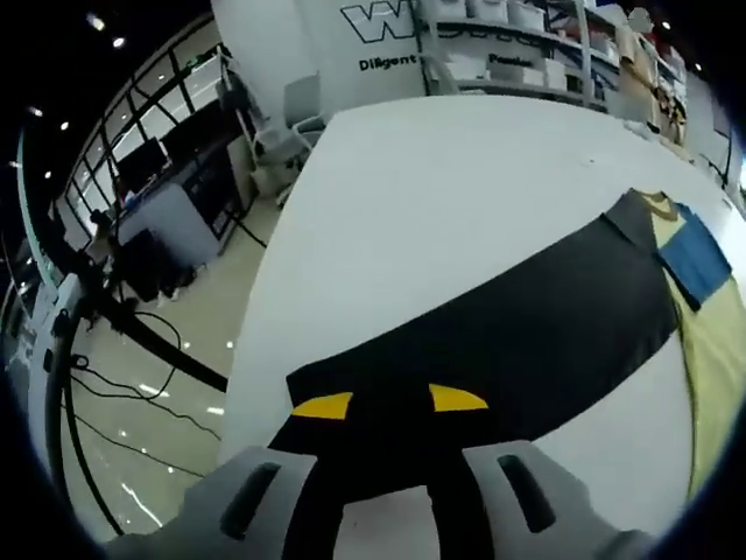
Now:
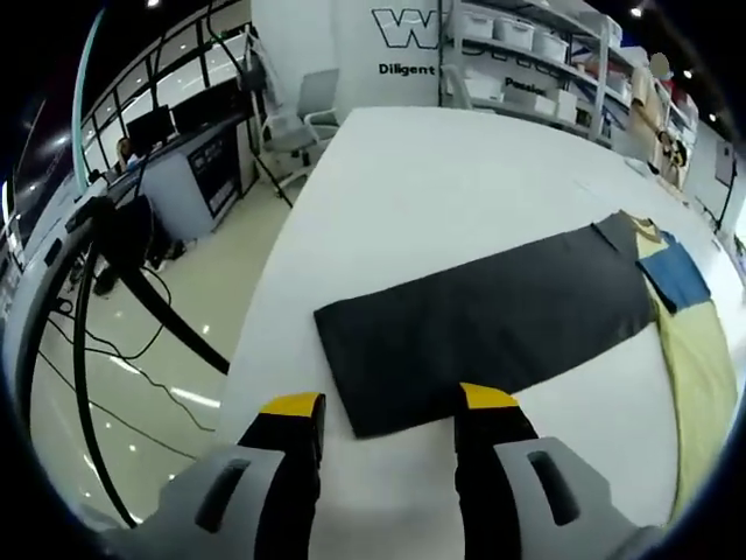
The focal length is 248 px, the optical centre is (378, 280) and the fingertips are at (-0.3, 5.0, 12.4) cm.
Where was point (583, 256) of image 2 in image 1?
[597, 260]
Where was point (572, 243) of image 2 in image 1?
[584, 245]
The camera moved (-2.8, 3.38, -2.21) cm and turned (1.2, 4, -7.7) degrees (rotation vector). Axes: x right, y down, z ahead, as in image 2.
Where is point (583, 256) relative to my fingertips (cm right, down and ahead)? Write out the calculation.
In image 1: (597, 260)
Lens distortion: too large to triangulate
Depth by eye ≈ 18.3 cm
Right of the camera ≈ 20.4 cm
Down from the camera ≈ -2.4 cm
Offset = (right, down, depth) - fingertips = (20.4, -2.4, 18.3) - (-0.3, 5.0, 12.4) = (20.7, -7.4, 5.9) cm
If I closed now, would that point be between the fingertips? no
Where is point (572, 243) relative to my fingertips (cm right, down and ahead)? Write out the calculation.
In image 1: (584, 245)
Lens distortion: too large to triangulate
Depth by eye ≈ 19.7 cm
Right of the camera ≈ 20.2 cm
Down from the camera ≈ -3.8 cm
Offset = (right, down, depth) - fingertips = (20.2, -3.8, 19.7) - (-0.3, 5.0, 12.4) = (20.5, -8.8, 7.3) cm
If I closed now, would that point be between the fingertips? no
